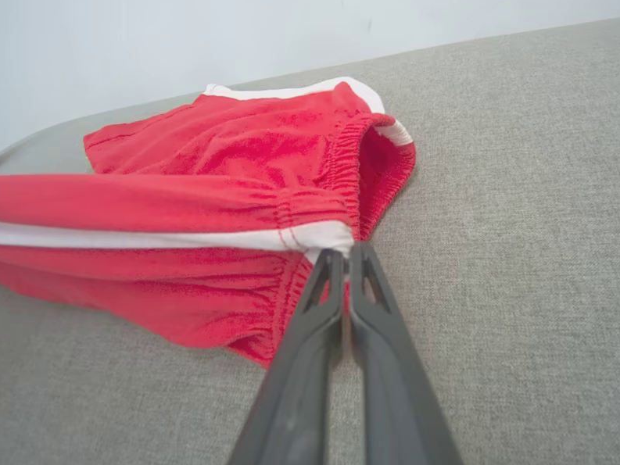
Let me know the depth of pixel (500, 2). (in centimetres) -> 49.7cm
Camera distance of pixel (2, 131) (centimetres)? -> 97.5cm
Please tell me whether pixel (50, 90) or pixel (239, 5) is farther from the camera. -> Pixel (50, 90)
